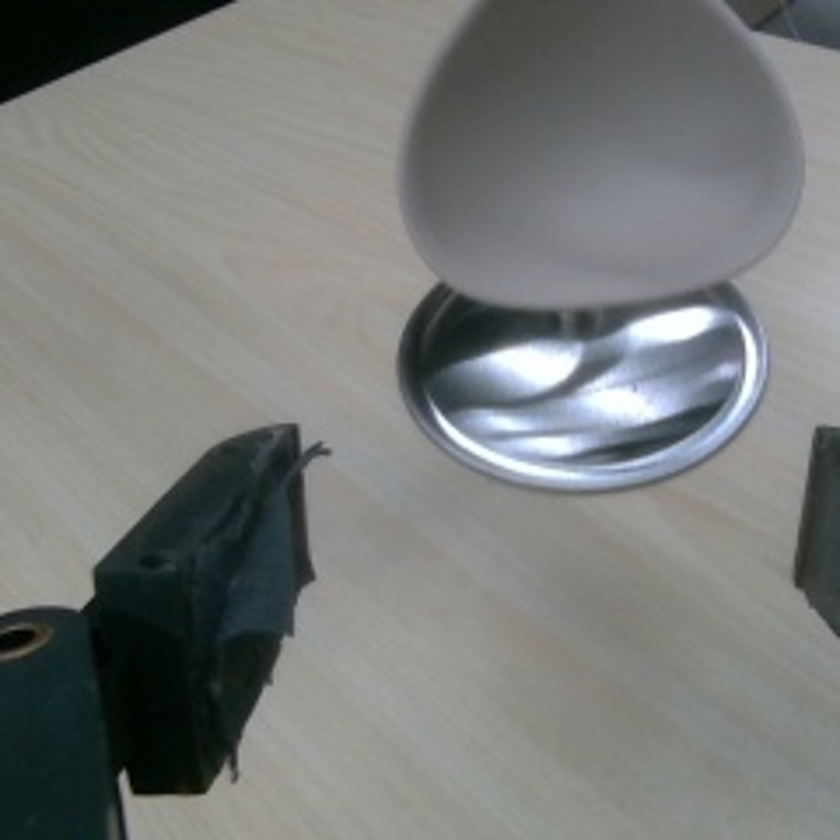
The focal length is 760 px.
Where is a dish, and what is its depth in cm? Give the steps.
Location: (582, 376)
Edge pixels: (404, 391), (764, 387)
Apparent size = √((764 - 404)² + (391 - 387)²) = 360 px
Real size ≈ 13.9 cm
Depth = focal length · real size / apparent size = 760 · 13.9 / 360 = 29.3 cm
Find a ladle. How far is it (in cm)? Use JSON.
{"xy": [600, 148], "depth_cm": 16.8}
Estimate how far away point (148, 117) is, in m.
0.48
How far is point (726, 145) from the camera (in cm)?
16.3
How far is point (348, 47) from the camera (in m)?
0.52
